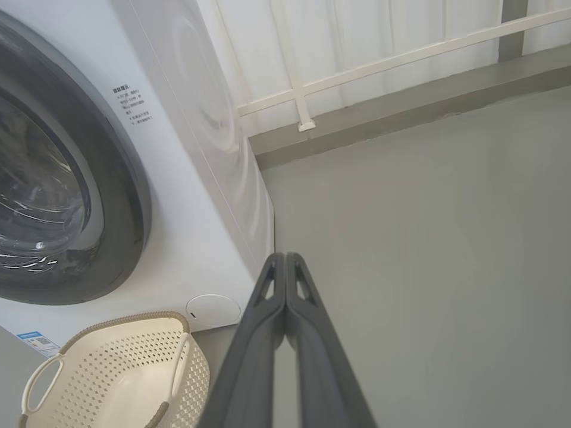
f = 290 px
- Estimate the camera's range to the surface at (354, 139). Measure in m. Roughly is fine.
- 1.05 m
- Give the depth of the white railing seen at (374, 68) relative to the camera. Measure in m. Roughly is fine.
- 1.00 m
